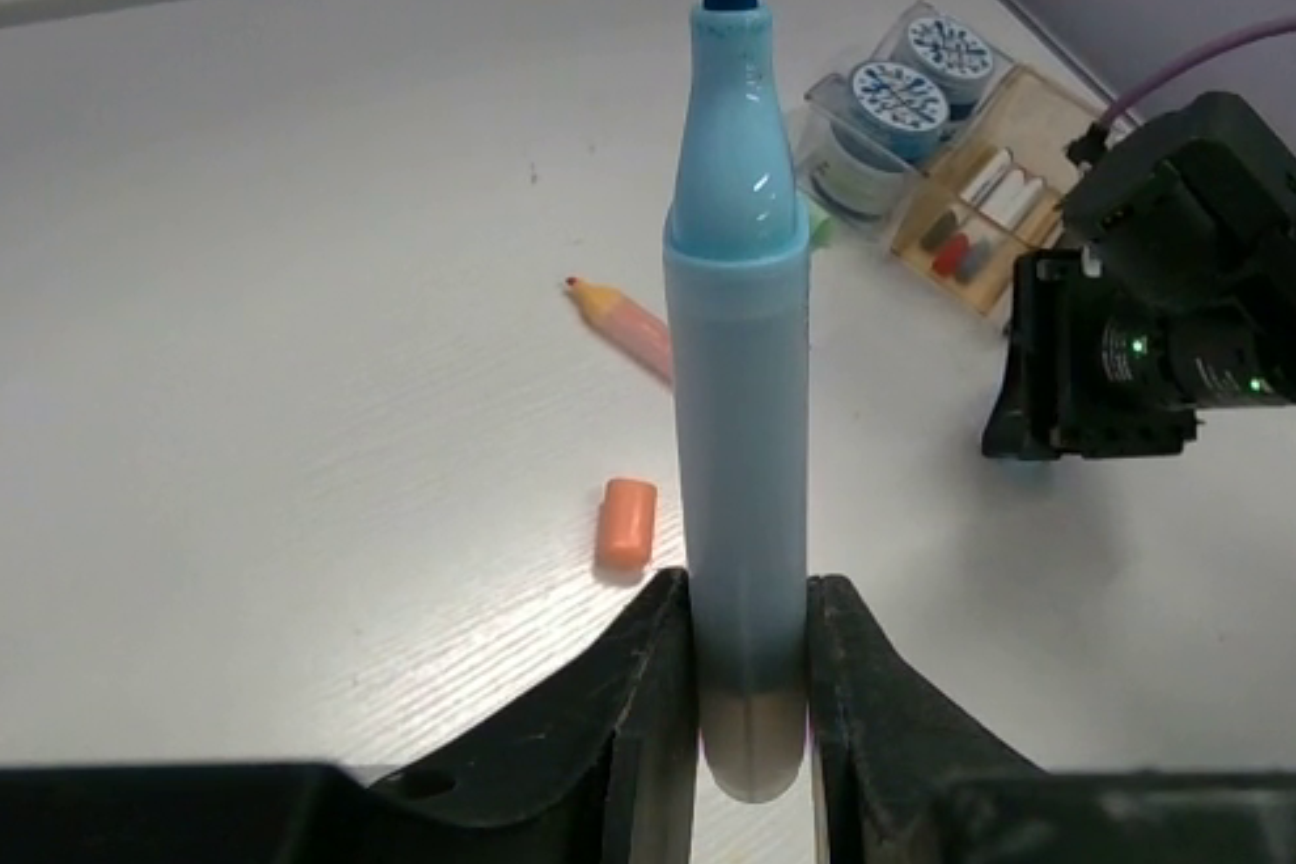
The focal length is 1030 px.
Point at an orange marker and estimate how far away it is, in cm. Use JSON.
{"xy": [627, 504], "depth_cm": 46.4}
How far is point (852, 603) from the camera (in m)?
0.13
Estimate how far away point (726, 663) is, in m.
0.12
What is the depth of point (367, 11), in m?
0.60
